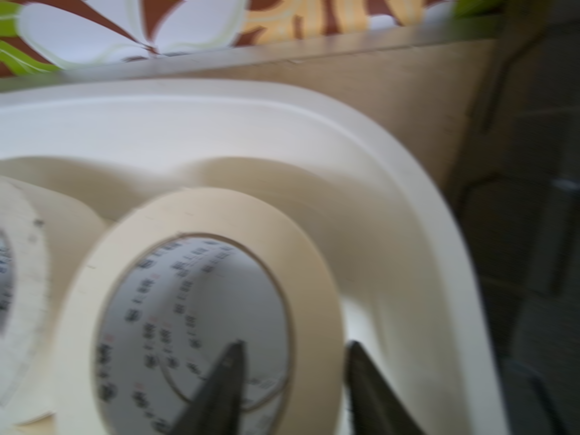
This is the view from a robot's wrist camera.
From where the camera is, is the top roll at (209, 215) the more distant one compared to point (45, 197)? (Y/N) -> N
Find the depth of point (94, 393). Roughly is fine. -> Roughly 4 inches.
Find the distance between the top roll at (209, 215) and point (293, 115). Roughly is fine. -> It comes to 2 inches.
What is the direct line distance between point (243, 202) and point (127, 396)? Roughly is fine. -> roughly 4 inches
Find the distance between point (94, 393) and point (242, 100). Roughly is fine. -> The distance is about 5 inches.
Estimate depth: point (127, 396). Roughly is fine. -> Somewhere near 4 inches.
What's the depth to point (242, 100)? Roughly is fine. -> Roughly 4 inches.
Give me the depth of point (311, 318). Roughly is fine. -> 3 inches or so.
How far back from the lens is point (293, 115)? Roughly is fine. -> 4 inches from the camera.
